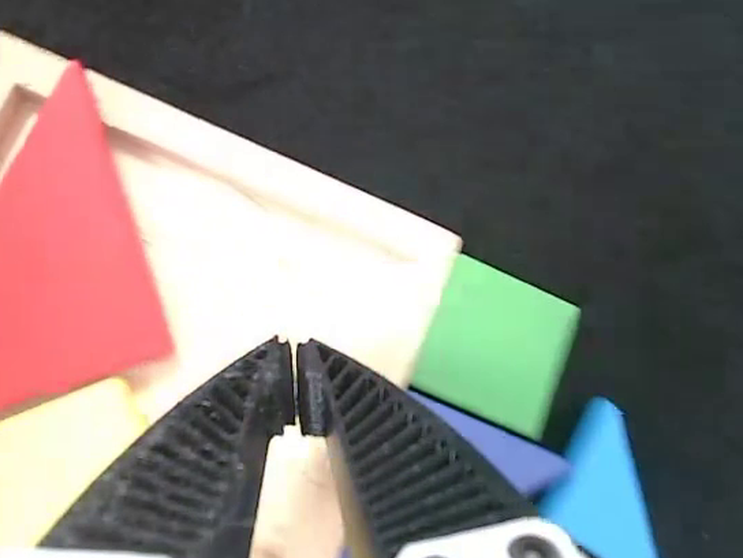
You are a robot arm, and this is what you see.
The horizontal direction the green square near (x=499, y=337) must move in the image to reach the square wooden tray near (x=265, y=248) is left.
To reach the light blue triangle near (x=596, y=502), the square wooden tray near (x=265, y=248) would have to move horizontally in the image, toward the right.
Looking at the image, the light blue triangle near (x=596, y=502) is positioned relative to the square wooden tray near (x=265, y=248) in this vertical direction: down.
